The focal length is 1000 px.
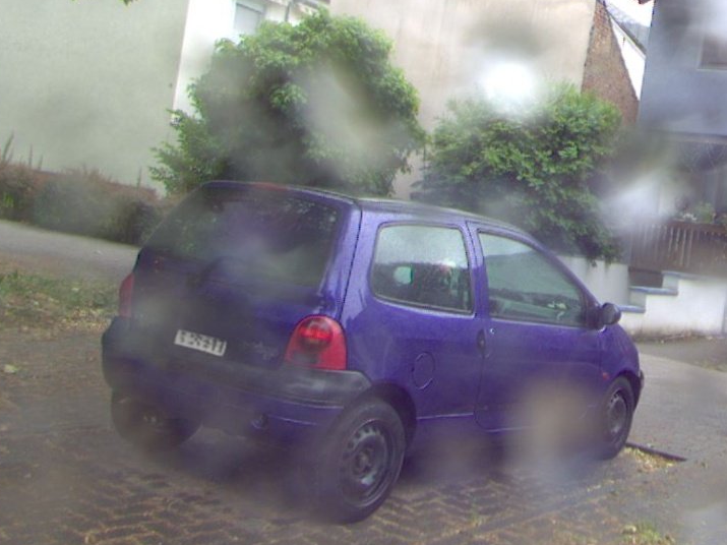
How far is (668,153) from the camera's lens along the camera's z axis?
63.4 feet

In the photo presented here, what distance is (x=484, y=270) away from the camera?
5314mm

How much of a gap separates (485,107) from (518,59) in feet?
11.0

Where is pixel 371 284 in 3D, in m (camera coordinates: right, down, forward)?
(0.05, 0.05, 4.67)

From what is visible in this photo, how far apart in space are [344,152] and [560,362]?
1269 centimetres

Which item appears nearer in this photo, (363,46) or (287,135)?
(363,46)

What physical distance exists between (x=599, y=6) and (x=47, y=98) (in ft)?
55.1

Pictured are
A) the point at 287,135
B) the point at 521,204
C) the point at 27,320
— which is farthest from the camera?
the point at 287,135

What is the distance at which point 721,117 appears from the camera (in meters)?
17.6

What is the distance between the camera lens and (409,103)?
18792mm

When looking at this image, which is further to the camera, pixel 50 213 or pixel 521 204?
pixel 50 213

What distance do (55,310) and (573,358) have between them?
197 inches

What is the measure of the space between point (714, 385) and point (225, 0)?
21.6m

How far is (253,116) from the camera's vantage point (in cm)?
1866

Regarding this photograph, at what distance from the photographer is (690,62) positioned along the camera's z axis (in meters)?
18.1

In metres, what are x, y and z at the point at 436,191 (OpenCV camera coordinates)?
(1.34, -1.42, 18.49)

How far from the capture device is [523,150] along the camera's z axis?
1791 cm

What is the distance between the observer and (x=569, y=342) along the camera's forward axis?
5.90m

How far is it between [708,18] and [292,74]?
7.71m

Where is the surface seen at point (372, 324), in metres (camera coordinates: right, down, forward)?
(0.05, 0.22, 4.62)

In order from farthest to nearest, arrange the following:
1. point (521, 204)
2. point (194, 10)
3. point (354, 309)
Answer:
point (194, 10), point (521, 204), point (354, 309)

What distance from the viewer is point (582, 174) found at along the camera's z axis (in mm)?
17236
